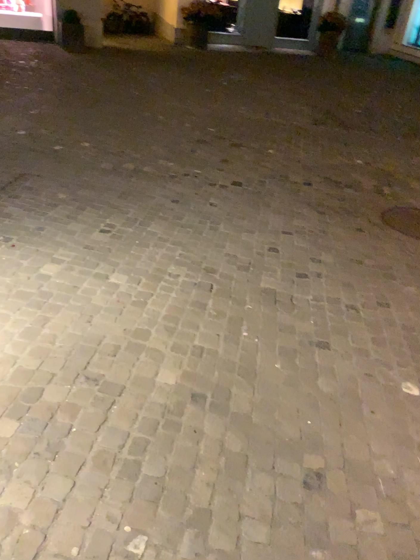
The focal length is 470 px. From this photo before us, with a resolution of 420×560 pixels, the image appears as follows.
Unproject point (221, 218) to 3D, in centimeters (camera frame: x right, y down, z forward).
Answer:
(9, -50, 381)

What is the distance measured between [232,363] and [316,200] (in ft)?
8.32

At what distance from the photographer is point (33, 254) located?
9.91 feet

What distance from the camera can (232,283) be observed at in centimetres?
296

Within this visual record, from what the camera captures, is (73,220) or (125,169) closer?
(73,220)

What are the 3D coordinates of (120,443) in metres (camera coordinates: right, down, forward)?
(-0.34, 0.63, 1.81)

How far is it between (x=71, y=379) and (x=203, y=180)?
9.12 feet

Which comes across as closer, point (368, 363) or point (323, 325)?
point (368, 363)

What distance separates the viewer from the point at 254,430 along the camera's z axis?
196cm

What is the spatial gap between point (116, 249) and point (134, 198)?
3.03ft

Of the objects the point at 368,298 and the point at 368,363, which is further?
the point at 368,298

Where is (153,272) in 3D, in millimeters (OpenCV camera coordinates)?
(-353, -51, 2974)

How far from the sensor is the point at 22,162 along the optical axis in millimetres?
4304

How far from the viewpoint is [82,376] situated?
2.10 m

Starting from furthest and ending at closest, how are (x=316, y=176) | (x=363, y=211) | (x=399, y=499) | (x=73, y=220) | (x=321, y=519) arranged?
1. (x=316, y=176)
2. (x=363, y=211)
3. (x=73, y=220)
4. (x=399, y=499)
5. (x=321, y=519)

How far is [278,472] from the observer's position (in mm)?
1788

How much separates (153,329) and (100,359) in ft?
1.14

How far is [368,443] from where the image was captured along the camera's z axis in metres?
1.97

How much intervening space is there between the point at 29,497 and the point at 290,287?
75.5 inches

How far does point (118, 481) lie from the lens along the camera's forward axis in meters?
1.67

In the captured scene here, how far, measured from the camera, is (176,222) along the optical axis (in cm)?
365

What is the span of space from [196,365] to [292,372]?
0.47 meters

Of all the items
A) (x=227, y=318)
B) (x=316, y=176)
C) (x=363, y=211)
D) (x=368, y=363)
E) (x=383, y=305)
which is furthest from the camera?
(x=316, y=176)
